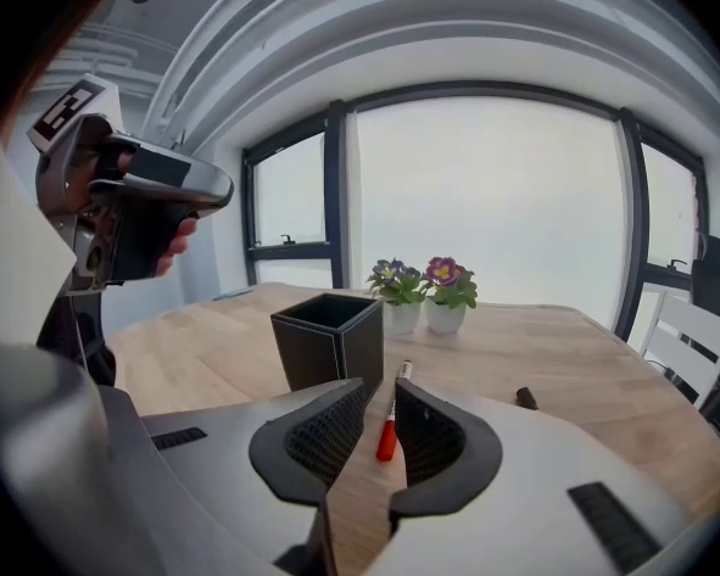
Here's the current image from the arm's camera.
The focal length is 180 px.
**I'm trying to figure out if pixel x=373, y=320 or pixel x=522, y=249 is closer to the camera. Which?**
pixel x=373, y=320

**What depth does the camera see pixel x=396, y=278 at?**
0.309 m

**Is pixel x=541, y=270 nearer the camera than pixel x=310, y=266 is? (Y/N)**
Y

